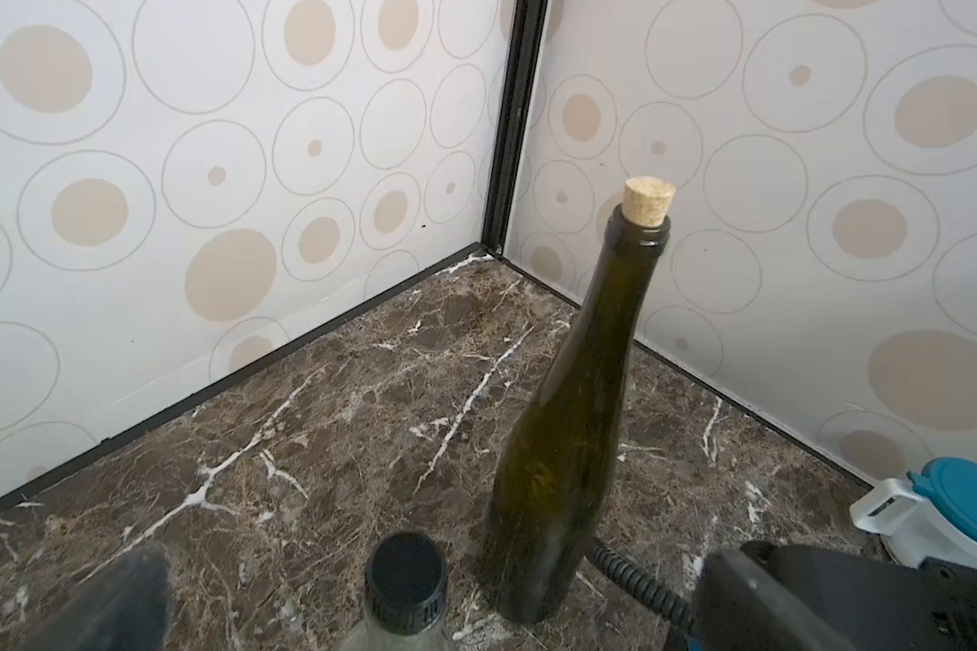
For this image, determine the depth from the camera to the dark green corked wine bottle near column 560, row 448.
Approximately 32.4 centimetres.

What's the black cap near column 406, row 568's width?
About 2.7 centimetres across.

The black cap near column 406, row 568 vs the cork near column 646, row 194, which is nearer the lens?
The black cap, by the look of it.

